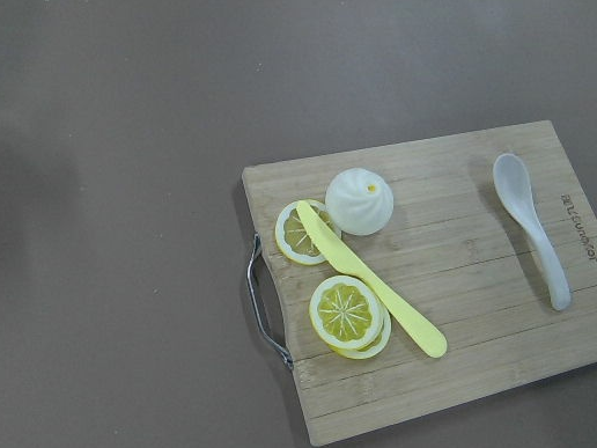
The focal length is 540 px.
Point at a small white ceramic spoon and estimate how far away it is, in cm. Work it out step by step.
Position in the image: (511, 182)
Edge pixels: (502, 154), (558, 309)
Apparent size = √((558 − 502)² + (309 − 154)²) = 165 px
Actual size ≈ 15.1 cm
Distance = focal length × actual size / apparent size = 540 × 15.1 / 165 = 49.4 cm
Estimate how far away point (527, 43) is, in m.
0.618
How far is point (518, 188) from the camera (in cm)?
51.5
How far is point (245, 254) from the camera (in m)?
0.466
